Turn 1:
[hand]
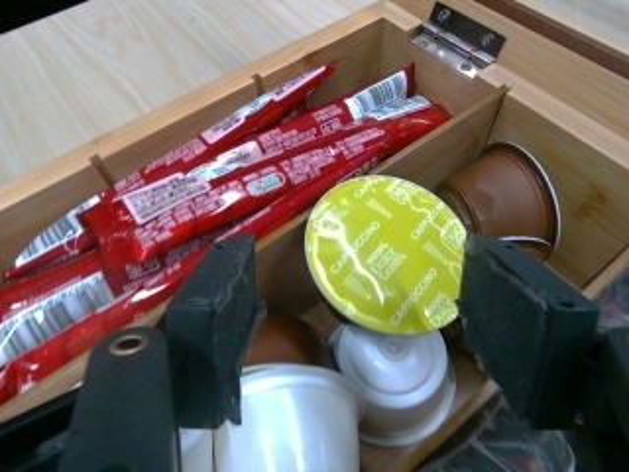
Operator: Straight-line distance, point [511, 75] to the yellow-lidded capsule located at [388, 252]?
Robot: 3.8 in.
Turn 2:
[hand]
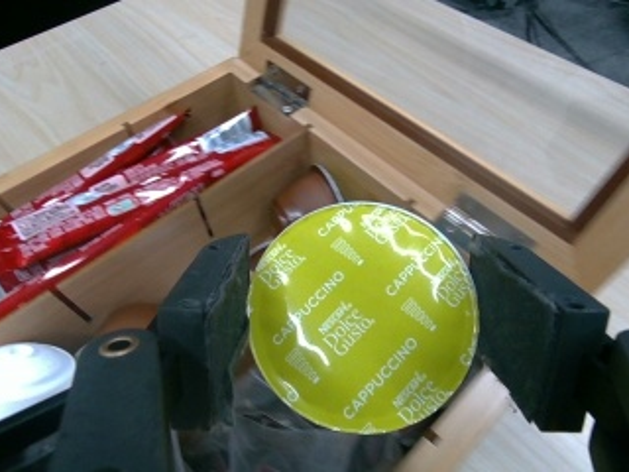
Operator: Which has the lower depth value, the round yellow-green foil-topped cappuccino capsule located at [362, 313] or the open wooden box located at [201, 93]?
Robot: The round yellow-green foil-topped cappuccino capsule.
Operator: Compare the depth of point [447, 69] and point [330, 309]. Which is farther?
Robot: Point [447, 69].
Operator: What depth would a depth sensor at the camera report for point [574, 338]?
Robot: 2.5 in.
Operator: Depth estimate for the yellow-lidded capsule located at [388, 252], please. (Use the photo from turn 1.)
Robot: 4.9 in.
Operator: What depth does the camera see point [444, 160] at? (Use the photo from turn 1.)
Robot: 6.5 in.
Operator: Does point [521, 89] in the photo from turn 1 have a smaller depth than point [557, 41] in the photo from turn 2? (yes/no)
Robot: Yes.
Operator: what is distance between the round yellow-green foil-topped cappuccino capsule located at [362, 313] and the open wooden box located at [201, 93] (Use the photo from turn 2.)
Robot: 8.0 in.
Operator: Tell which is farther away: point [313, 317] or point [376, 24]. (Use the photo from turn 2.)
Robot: Point [376, 24].
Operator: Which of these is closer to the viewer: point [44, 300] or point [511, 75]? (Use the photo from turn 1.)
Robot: Point [44, 300].
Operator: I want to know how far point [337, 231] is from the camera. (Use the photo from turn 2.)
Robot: 3.5 in.
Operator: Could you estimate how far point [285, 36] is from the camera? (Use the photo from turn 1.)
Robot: 12.5 in.
